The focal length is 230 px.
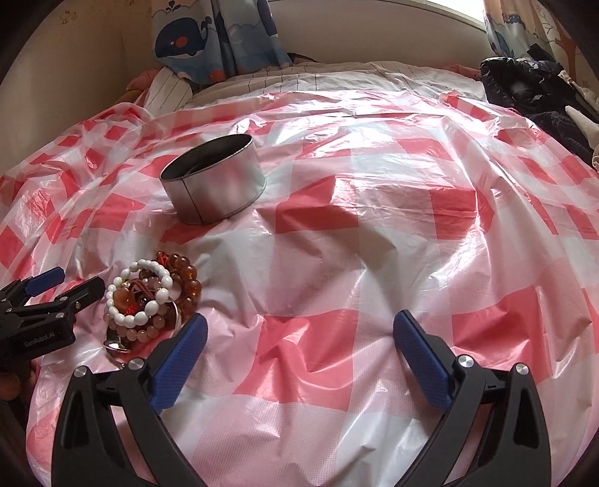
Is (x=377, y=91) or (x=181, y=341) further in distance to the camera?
(x=377, y=91)

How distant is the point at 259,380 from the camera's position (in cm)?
9.7

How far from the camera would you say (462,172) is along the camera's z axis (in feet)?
0.546

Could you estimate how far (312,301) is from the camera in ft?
0.407

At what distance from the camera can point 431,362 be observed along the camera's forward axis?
0.225 feet

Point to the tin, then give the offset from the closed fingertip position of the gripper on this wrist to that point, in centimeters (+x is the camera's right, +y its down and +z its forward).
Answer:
[215, 184], offset (-6.9, -9.1, 4.2)

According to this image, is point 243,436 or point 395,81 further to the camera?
point 395,81

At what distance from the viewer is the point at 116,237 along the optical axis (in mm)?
169

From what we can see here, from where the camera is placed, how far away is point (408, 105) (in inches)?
13.57

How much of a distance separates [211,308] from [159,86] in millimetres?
804

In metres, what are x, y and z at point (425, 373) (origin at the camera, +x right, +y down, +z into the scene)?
(0.049, 0.047, 0.071)

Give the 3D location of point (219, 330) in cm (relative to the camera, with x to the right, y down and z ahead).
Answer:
(-4.5, 4.5, 12.0)

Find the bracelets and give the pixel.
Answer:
(149, 296)

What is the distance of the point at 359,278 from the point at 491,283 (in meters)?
0.081

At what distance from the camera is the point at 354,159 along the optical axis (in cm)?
20.0

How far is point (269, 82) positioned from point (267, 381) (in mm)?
784

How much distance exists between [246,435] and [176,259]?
12.4 cm

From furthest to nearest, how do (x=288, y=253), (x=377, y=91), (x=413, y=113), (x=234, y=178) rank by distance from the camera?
(x=377, y=91) > (x=413, y=113) > (x=234, y=178) > (x=288, y=253)

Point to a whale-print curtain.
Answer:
(209, 33)

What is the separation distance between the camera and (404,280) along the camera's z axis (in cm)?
11.7
